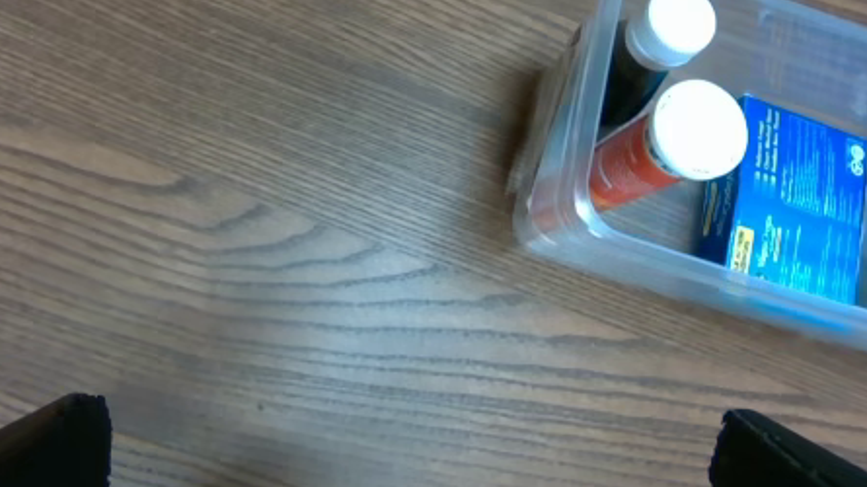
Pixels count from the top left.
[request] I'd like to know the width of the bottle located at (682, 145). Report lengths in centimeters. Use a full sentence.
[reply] The bottle located at (682, 145) is roughly 2.7 centimeters across.
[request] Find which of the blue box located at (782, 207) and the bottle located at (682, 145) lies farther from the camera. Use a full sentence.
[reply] As for the blue box located at (782, 207) and the bottle located at (682, 145), the farther away is the blue box.
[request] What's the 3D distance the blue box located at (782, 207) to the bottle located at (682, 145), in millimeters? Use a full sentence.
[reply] Measured in 3D, the distance from the blue box located at (782, 207) to the bottle located at (682, 145) is 169 millimeters.
